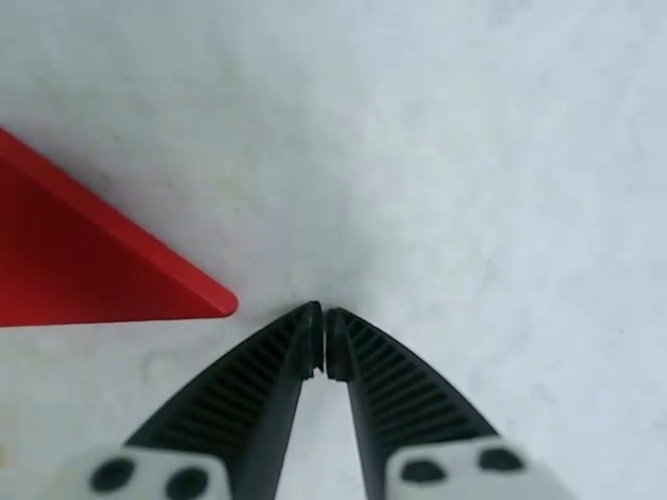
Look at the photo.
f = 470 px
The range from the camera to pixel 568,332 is 11 cm.
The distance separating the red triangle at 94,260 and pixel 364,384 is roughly 6 cm.
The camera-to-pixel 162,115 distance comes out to 10 cm.
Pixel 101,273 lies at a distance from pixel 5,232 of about 2 cm.
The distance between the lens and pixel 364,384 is 9 cm.
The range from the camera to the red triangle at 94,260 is 10 cm.
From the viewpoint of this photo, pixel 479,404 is 13 cm away.
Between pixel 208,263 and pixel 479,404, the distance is 8 cm.
